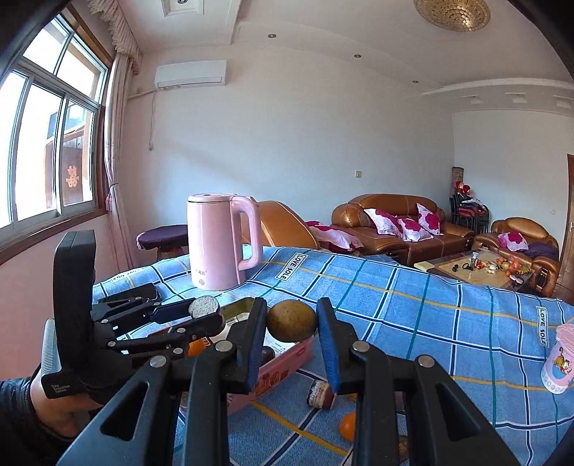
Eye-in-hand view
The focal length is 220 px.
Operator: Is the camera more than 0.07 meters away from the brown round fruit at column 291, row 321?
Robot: Yes.
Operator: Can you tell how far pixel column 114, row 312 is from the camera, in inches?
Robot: 6.2 inches.
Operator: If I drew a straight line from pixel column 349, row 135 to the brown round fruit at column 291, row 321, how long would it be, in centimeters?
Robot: 292.6 centimeters.
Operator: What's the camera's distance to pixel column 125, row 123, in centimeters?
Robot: 161.6 centimeters.
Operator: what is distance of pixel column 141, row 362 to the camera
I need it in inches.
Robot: 4.3 inches.
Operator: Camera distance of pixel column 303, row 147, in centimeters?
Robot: 238.5 centimeters.
